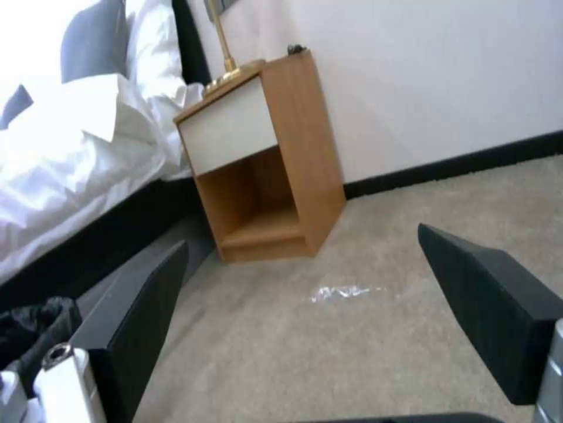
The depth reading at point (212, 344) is 27.9 in.
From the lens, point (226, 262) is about 42.7 in away.
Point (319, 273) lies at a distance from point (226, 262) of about 17.2 in.
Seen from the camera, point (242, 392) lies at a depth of 21.6 in.
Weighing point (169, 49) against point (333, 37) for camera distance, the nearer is point (333, 37).
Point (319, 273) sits 30.4 in from the camera.
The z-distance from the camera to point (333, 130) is 41.1 in.
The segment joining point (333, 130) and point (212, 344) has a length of 26.5 in.
